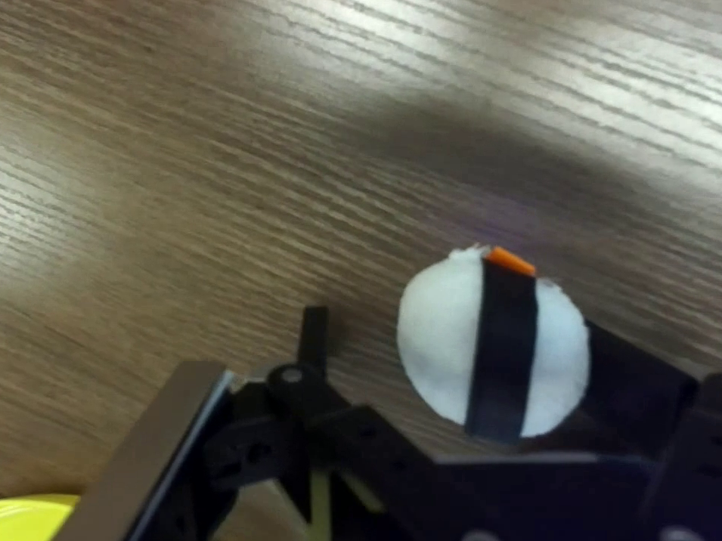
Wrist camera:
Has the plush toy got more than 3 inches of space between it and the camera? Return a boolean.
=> True
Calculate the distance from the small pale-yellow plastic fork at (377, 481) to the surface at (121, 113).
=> Small pale-yellow plastic fork not visible
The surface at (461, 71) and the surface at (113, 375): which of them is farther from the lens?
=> The surface at (113, 375)
